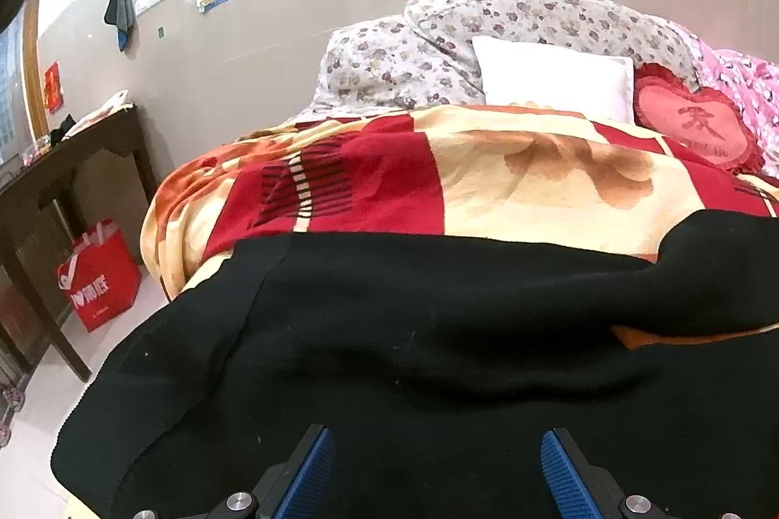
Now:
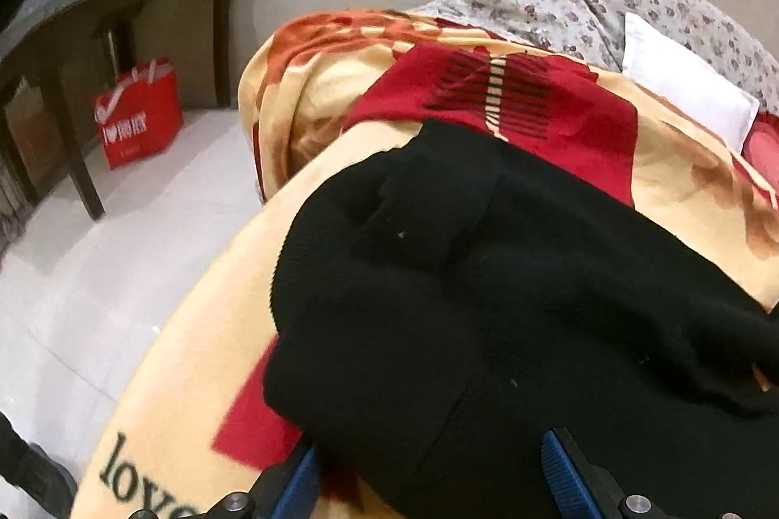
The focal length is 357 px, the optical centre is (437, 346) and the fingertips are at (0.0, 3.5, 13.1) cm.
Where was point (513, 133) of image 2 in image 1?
[322, 217]
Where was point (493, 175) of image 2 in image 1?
[261, 277]
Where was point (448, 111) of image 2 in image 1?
[268, 222]
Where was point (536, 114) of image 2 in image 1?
[342, 189]
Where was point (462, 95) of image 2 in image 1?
[279, 202]
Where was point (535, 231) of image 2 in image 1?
[304, 310]
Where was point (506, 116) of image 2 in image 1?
[318, 203]
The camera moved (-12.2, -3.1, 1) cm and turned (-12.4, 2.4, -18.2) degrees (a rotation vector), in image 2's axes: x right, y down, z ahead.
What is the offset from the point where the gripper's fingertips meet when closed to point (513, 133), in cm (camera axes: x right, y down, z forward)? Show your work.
Match in image 1: (322, 217)
Lens distortion: too large to triangulate
Depth ≈ 24.0 cm
Right of the camera ≈ 6.0 cm
Down from the camera ≈ -16.8 cm
From the fingertips = (right, down, depth) − fingertips = (6.0, -16.8, 24.0) − (0.0, 3.5, 13.1) = (6.0, -20.3, 10.9) cm
Would the fingertips close on that exact spot? no
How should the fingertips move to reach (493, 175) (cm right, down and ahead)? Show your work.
Match in image 1: (261, 277)
Lens distortion: too large to triangulate
Depth ≈ 17.4 cm
Right of the camera ≈ 3.0 cm
Down from the camera ≈ -9.2 cm
From the fingertips = (right, down, depth) − fingertips = (3.0, -9.2, 17.4) − (0.0, 3.5, 13.1) = (3.0, -12.7, 4.3) cm
Would the fingertips close on that exact spot? no
